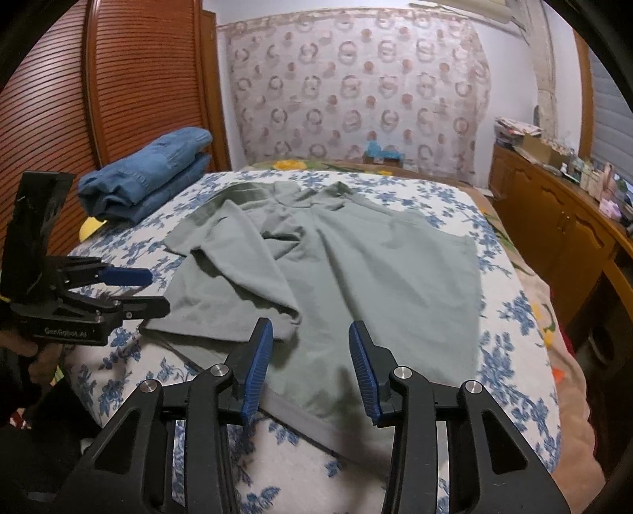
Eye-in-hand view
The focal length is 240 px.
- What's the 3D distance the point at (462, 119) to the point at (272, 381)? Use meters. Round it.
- 2.19 meters
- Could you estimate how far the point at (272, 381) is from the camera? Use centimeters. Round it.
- I'd estimate 14 centimeters.
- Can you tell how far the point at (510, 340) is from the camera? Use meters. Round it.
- Somewhere near 0.14 meters.
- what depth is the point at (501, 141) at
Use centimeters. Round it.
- It's about 137 centimeters away.
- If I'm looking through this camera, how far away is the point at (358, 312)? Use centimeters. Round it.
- Looks like 17 centimeters.
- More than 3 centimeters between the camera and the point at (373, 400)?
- yes
